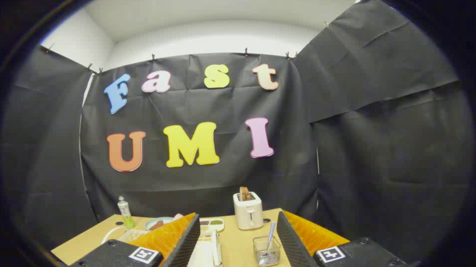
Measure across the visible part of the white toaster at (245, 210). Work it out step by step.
True size ≈ 12.2 cm
Edge pixels: (234, 212), (262, 209)
Size in the image = √((262 − 234)² + (212 − 209)²) = 28 px
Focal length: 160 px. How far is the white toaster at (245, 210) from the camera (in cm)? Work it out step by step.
Depth = focal length × true size ÷ size in the image = 160 × 12.2 ÷ 28 = 69.7 cm
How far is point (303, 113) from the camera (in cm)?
109.2
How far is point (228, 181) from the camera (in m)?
0.991
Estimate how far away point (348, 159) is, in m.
0.766
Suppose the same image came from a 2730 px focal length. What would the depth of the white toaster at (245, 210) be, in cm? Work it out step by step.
Depth = focal length × true size ÷ size in the image = 2730 × 12.2 ÷ 28 = 1189.5 cm
